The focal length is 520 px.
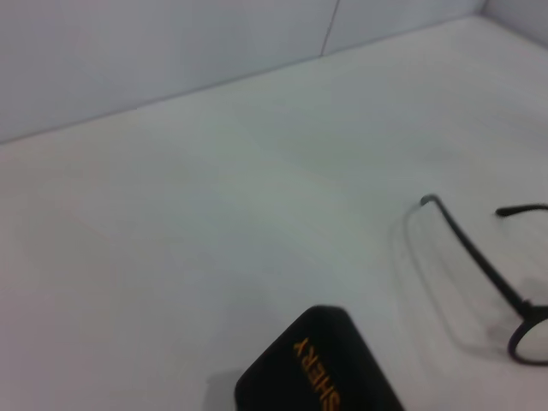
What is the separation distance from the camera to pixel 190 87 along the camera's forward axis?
1.494 feet

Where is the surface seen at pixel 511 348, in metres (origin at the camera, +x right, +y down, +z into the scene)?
(0.146, 0.084, 0.316)

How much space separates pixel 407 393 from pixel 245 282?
10.8 centimetres

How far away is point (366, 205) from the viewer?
392mm

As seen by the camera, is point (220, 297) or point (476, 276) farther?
point (476, 276)

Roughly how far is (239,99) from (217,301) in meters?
0.23

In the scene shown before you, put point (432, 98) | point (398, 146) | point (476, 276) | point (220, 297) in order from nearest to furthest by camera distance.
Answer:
point (220, 297), point (476, 276), point (398, 146), point (432, 98)

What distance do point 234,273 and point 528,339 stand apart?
18.7 centimetres

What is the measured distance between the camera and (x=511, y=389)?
29.7 centimetres

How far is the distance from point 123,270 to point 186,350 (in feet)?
0.21

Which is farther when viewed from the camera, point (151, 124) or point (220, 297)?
point (151, 124)

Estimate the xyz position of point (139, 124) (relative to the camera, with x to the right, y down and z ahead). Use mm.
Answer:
(-101, -65, 410)

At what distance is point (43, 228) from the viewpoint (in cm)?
31.4

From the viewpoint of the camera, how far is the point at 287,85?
0.51 metres

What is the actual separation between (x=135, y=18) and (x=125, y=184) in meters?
0.12

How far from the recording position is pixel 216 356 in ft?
0.90

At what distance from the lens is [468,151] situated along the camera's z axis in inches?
18.95

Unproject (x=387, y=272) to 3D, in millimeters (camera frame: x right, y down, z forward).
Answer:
(79, 43, 345)

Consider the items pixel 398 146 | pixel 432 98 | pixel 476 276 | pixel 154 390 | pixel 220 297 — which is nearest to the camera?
pixel 154 390

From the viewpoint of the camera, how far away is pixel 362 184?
0.41 meters

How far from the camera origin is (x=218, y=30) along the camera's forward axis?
428 millimetres

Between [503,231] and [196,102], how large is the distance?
269mm

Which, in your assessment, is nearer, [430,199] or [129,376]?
[129,376]
